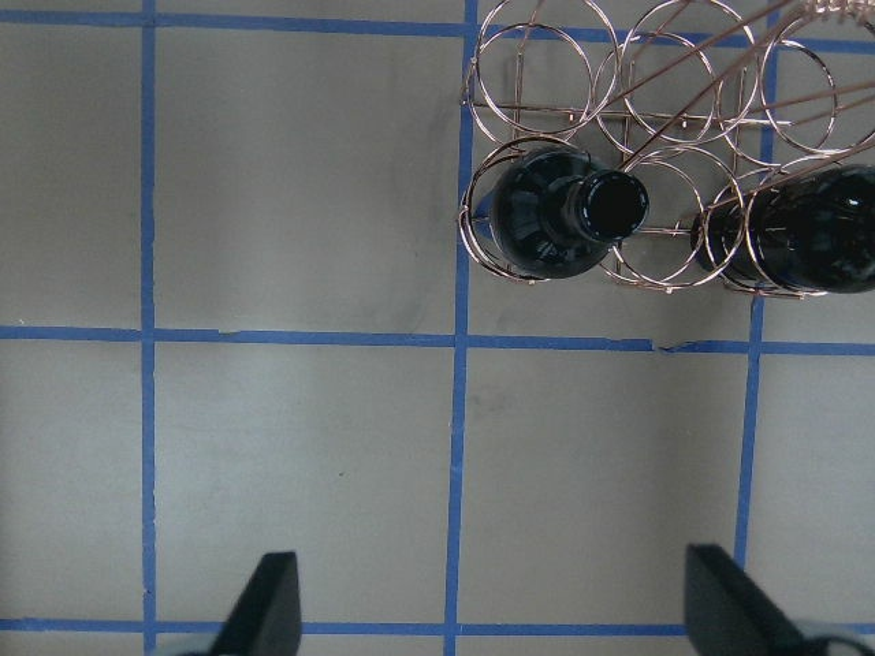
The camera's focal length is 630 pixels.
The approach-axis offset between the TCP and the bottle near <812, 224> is 19.5cm.
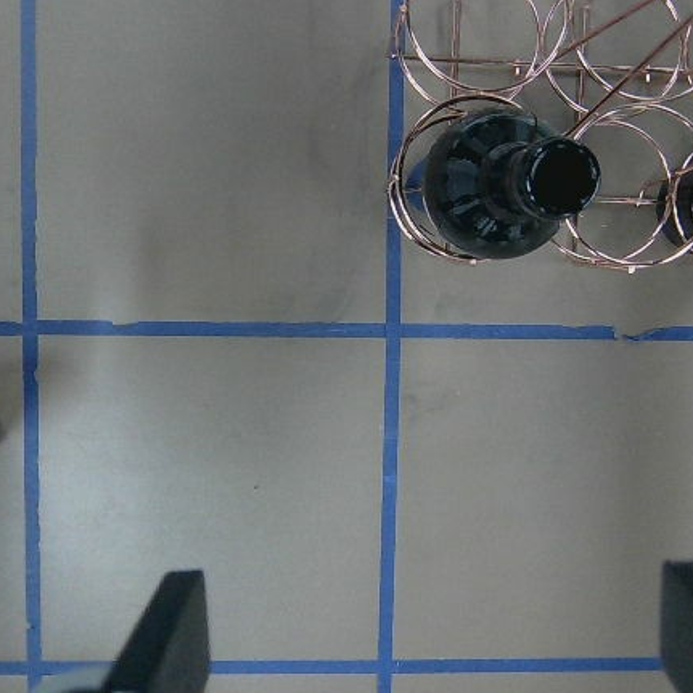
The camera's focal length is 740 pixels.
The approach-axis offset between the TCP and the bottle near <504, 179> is 13.2cm.
